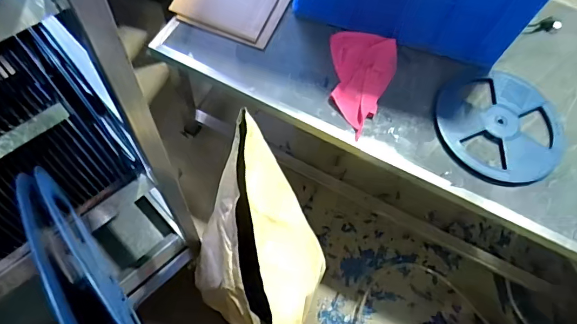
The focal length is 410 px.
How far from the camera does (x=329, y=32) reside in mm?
1074

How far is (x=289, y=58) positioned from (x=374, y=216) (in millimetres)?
597

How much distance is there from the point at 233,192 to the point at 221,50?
0.442 metres

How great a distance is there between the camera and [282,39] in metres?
1.073

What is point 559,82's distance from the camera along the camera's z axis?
111.3 cm

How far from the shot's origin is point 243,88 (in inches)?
40.35

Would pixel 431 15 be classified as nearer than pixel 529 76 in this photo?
Yes

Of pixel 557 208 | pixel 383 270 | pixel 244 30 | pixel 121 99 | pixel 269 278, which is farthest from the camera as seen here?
pixel 383 270

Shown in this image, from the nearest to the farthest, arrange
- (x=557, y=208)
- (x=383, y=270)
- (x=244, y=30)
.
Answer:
(x=557, y=208) < (x=244, y=30) < (x=383, y=270)

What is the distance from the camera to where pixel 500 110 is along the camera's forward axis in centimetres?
100.3

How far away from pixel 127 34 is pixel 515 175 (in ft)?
4.014

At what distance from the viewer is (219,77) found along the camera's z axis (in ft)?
3.371

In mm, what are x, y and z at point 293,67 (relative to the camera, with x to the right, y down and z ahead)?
(12, -241, 1049)

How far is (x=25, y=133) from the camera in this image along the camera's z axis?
74.4cm

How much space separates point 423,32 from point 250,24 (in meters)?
0.432

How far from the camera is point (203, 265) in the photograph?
964mm

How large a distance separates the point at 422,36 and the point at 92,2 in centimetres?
82.0

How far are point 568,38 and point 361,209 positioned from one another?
2.482 feet

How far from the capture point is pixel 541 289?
1321mm

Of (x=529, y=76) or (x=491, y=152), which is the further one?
(x=529, y=76)

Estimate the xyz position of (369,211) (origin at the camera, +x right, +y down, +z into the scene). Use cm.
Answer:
(26.6, 16.4, 135.3)

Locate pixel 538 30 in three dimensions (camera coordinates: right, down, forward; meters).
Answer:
(0.704, -0.370, 1.161)

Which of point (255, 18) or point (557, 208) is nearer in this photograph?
point (557, 208)
